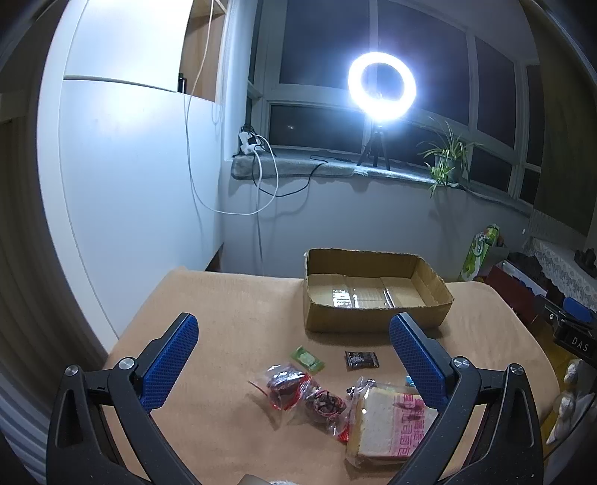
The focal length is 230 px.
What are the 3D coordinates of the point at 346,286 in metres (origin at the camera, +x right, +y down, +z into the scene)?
(0.104, 0.076, 0.444)

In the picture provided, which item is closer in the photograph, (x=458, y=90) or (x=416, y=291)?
(x=416, y=291)

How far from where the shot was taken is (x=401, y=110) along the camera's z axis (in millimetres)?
680

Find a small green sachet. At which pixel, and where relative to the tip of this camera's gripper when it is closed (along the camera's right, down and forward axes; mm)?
(308,359), offset (20, 119, 161)

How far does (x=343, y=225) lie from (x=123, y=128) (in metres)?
0.746

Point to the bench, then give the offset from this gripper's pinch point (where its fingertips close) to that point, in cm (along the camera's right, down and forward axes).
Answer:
(231, 299), offset (-11.2, 5.7, 26.6)

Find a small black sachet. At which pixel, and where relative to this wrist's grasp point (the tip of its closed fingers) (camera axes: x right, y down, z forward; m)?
(361, 360), offset (0.094, 0.122, 0.154)

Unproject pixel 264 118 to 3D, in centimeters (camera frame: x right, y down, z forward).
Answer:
(-19.3, -83.7, 130.7)

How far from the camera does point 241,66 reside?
0.709m

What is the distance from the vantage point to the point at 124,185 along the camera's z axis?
28.5cm

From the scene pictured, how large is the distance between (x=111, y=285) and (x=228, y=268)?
2.187 feet

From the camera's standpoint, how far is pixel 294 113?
1335 millimetres

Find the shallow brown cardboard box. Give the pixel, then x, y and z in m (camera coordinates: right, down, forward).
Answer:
[377, 321], at (0.126, 0.111, 0.319)

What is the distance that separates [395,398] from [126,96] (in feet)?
1.778

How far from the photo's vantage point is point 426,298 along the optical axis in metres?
0.401

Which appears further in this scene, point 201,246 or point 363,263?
point 201,246

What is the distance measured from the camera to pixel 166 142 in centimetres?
38.7

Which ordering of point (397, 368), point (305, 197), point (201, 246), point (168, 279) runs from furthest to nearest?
point (305, 197) → point (201, 246) → point (168, 279) → point (397, 368)

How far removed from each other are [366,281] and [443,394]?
0.424 metres

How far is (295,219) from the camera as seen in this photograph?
0.833 m

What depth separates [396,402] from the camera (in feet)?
0.599
